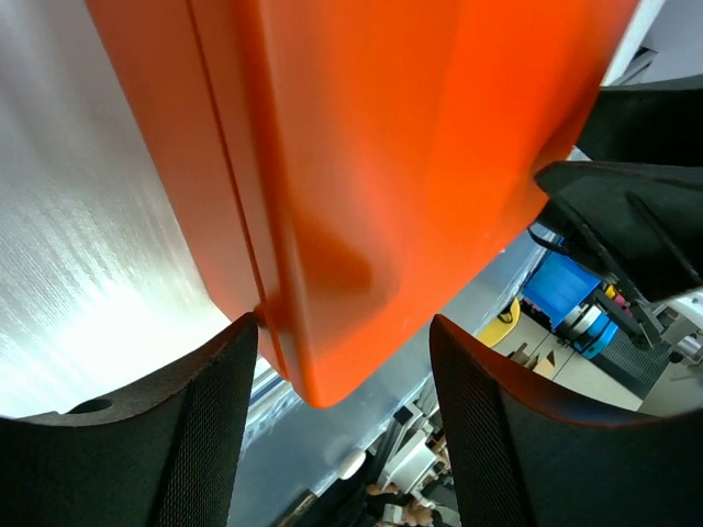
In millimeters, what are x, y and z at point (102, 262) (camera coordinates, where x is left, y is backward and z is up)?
(83, -143, 1)

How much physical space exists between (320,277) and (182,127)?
50mm

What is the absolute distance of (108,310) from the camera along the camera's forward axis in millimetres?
157

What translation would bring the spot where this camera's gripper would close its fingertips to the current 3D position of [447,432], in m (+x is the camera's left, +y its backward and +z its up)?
(-0.030, 0.031, -0.027)

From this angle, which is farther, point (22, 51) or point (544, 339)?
point (544, 339)

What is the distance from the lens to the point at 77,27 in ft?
0.33

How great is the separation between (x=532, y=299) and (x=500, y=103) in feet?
3.10

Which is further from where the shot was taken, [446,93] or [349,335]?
[349,335]

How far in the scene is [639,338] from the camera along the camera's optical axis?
1225 millimetres

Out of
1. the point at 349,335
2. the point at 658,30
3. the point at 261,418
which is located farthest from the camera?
the point at 658,30

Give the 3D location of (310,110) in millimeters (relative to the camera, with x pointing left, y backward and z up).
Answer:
(8, -82, 30)

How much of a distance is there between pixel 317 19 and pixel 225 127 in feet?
0.09

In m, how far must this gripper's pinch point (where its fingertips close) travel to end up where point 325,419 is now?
0.34

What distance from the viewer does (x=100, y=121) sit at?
11.5cm

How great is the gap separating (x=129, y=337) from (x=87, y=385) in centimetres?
2.6

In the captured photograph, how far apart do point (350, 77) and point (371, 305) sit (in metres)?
0.08

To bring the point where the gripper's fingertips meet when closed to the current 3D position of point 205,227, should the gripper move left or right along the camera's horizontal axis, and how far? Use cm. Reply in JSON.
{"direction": "left", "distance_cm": 4.1}

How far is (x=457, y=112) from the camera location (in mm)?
119

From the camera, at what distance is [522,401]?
0.07 m

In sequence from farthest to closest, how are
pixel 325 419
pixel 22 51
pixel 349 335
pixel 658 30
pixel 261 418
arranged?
pixel 658 30
pixel 325 419
pixel 261 418
pixel 349 335
pixel 22 51

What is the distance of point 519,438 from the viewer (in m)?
0.07

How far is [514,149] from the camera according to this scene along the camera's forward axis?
166mm

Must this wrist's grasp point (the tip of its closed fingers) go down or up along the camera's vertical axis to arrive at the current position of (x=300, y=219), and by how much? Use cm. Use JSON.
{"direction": "up", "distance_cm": 2.9}

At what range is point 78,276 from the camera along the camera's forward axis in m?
0.14

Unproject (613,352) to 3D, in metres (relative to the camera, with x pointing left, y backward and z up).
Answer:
(-2.278, -3.727, -0.760)

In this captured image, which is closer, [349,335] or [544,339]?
[349,335]

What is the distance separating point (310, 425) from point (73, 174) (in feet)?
1.18
